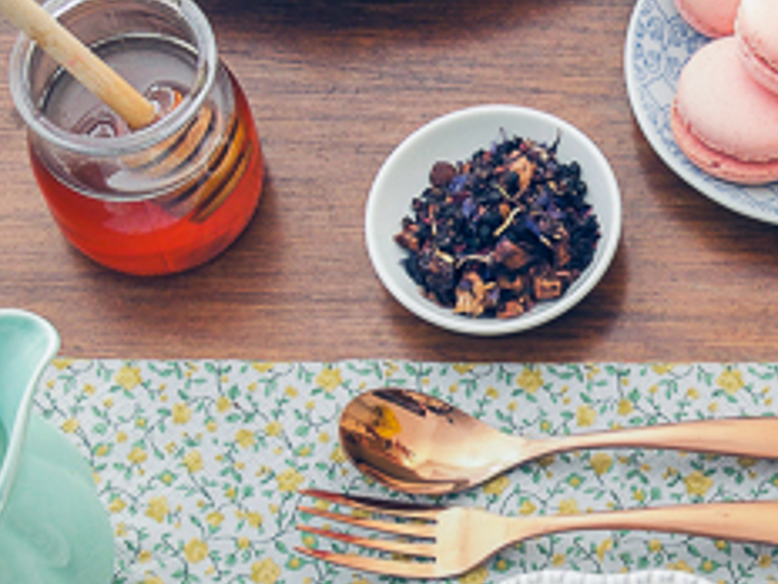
Input: what depth is the gold fork at
(in mm) Reply in plain English.
Output: The gold fork lies at roughly 622 millimetres from the camera.
Input: Looking at this photo, what's the depth of the small white bowl, in mm? Reply in plain English.
Output: The scene depth at the small white bowl is 662 millimetres.
Input: Compute the depth of the spot at (514, 347) in camera coordinates. (in mm) Reply in plain English.
Output: The distance between the camera and the spot at (514, 347) comes out to 650 millimetres.
Input: What's the z-distance of the spot at (337, 266) from the camera, in mm? Reply in plain English.
Output: The photo places the spot at (337, 266) at a depth of 660 millimetres.
Input: Checking: how far is the wooden honey dipper from my camera right now, in mm? Reply in plain English.
Output: The distance between the lens and the wooden honey dipper is 594 millimetres.
Input: Can you tell how far the gold spoon is from the camera, in mm? Reply in plain English.
Output: The scene depth at the gold spoon is 631 millimetres.
Input: Distance of the spot at (699, 45) from the lens, in mm? Reply in plain English.
Output: The spot at (699, 45) has a depth from the camera of 671 millimetres.
